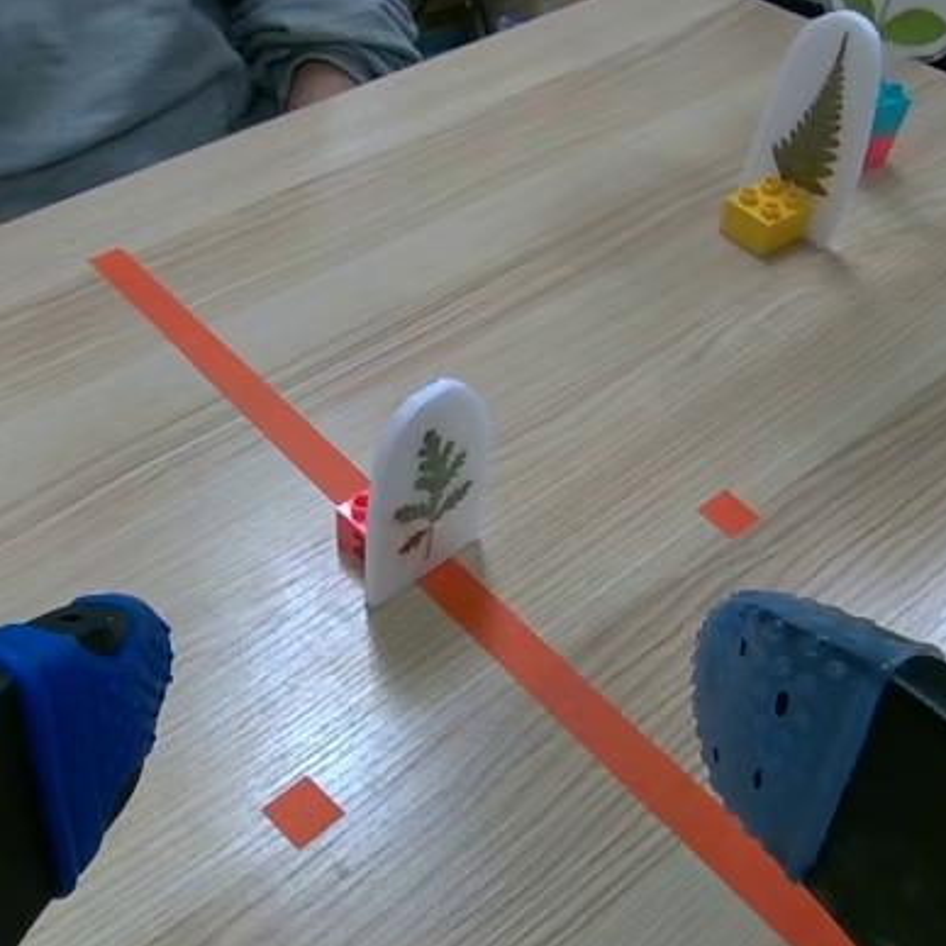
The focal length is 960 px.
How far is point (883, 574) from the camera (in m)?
0.380
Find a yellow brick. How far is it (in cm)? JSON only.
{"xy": [764, 213], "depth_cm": 49.7}
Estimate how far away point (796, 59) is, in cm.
46.7
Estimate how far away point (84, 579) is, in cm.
38.4
